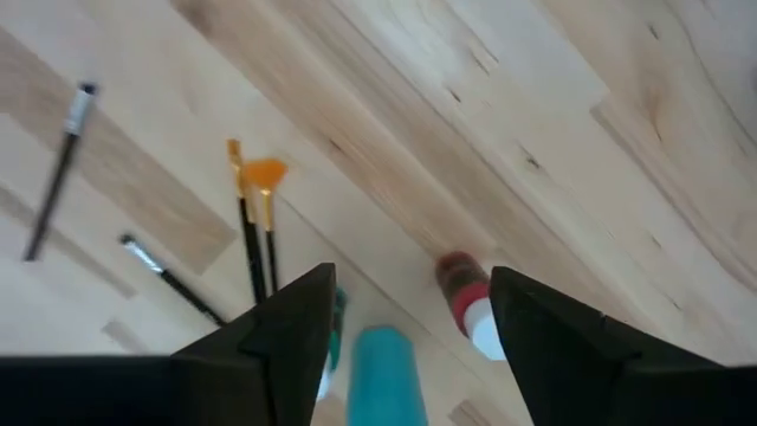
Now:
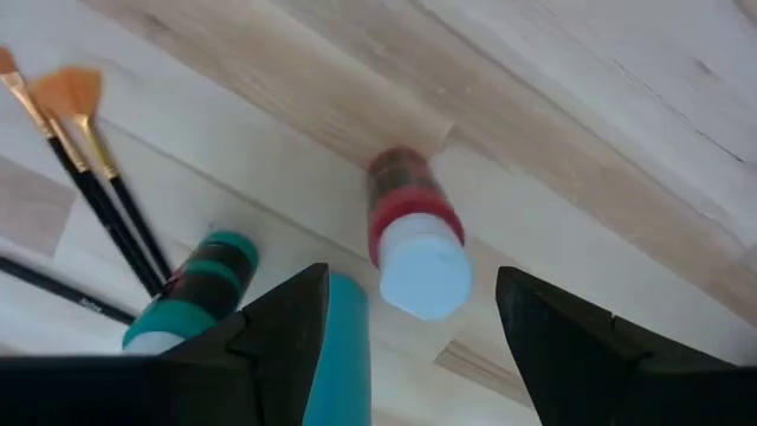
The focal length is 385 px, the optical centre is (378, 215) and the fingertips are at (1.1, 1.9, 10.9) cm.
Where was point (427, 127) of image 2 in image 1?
[482, 243]
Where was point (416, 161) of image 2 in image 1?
[476, 265]
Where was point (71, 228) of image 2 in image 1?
[223, 258]
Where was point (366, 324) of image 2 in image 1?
[414, 364]
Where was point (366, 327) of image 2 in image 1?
[414, 366]
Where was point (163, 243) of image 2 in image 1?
[282, 283]
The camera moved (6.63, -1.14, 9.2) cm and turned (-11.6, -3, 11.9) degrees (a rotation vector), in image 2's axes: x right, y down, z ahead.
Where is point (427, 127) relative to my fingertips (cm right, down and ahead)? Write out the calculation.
In image 1: (482, 243)
Lens distortion: small
With the camera's turn undone = (482, 243) rotated by (11.6, 3, -11.9) degrees = (501, 140)
Disparity in x = 501 − 427 = 74 px
Pixels from centre = 501 − 378 = 123 px
Depth = (focal length × move right − pixels from centre × move ahead) / disparity = (385 × 6.63 − 123 × 9.2) / 74 = (2552.55 − 1131.6) / 74 = 1420.95 / 74 = 19.2 cm
Right of the camera = (x − centre x) × depth / focal length = (427 − 378) × 19.2 / 385 = 2.4 cm
Down from the camera = (y − centre y) × depth / focal length = (127 − 215) × 19.2 / 385 = -4.4 cm
Offset = (right, down, depth) − fingertips = (2.4, -4.4, 19.2) − (1.1, 1.9, 10.9) = (1.3, -6.3, 8.3) cm
Between the fingers? no
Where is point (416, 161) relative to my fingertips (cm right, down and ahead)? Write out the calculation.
In image 1: (476, 265)
Lens distortion: small
With the camera's turn undone = (476, 265) rotated by (11.6, 3, -11.9) degrees = (498, 164)
Disparity in x = 498 − 416 = 82 px
Pixels from centre = 498 − 378 = 120 px
Depth = (focal length × move right − pixels from centre × move ahead) / disparity = (385 × 6.63 − 120 × 9.2) / 82 = (2552.55 − 1104) / 82 = 1448.55 / 82 = 17.7 cm
Right of the camera = (x − centre x) × depth / focal length = (416 − 378) × 17.7 / 385 = 1.7 cm
Down from the camera = (y − centre y) × depth / focal length = (161 − 215) × 17.7 / 385 = -2.5 cm
Offset = (right, down, depth) − fingertips = (1.7, -2.5, 17.7) − (1.1, 1.9, 10.9) = (0.6, -4.4, 6.8) cm
Between the fingers? no
